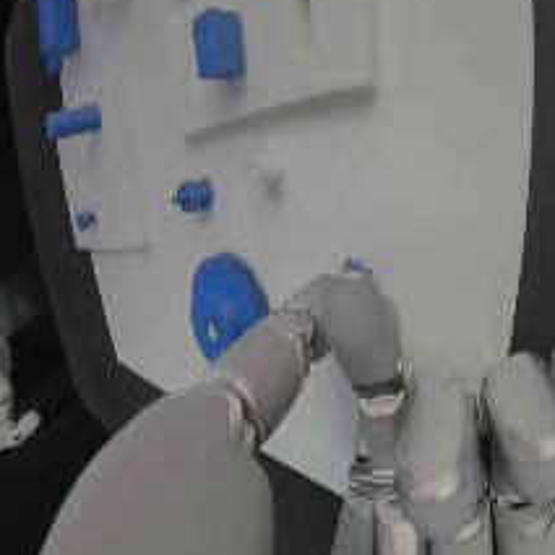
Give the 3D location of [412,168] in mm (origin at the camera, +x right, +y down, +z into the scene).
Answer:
(47, -33, 122)

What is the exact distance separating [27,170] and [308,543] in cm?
61.2

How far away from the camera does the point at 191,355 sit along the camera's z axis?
0.855ft

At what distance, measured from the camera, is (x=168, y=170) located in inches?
8.67

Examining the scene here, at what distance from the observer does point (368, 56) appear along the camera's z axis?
0.380ft

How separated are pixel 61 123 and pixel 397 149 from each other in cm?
21.4

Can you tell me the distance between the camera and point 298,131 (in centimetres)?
15.0

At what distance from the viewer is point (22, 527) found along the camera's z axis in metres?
0.744

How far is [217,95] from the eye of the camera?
164 mm

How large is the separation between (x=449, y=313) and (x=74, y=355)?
0.652 meters

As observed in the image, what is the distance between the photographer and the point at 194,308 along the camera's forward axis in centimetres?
20.8

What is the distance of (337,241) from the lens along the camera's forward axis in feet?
0.494

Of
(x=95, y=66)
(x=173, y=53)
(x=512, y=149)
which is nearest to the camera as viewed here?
(x=512, y=149)

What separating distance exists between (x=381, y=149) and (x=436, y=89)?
2.7 cm

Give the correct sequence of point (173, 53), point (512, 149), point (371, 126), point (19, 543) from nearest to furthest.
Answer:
point (512, 149), point (371, 126), point (173, 53), point (19, 543)

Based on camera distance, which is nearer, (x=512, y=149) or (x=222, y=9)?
(x=512, y=149)

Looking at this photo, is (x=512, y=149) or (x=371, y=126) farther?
(x=371, y=126)

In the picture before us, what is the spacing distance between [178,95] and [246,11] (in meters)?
0.058

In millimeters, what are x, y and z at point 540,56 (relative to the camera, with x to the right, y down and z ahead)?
(75, -60, 86)

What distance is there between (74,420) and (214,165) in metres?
1.317

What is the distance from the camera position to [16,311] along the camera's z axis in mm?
966

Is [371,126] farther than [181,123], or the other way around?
[181,123]

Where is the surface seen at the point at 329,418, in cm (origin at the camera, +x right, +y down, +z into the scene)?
(2.7, 5.9, 18.0)
